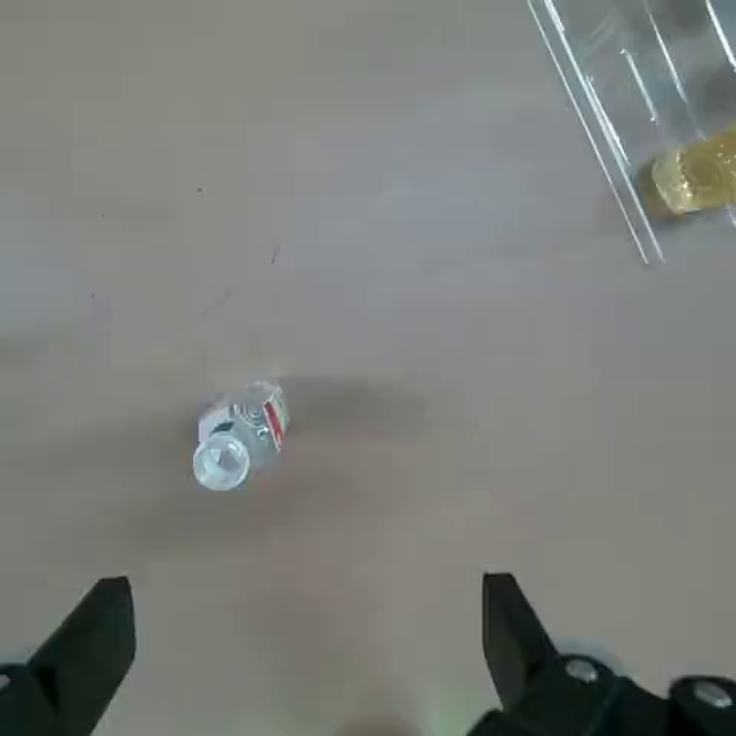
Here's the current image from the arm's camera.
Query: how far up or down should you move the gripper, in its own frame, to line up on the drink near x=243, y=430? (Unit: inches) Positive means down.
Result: 1
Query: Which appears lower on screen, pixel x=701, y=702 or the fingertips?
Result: pixel x=701, y=702
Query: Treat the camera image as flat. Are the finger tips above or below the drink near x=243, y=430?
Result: below
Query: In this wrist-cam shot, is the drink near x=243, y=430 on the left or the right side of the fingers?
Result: left
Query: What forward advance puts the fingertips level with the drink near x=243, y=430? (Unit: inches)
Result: 12
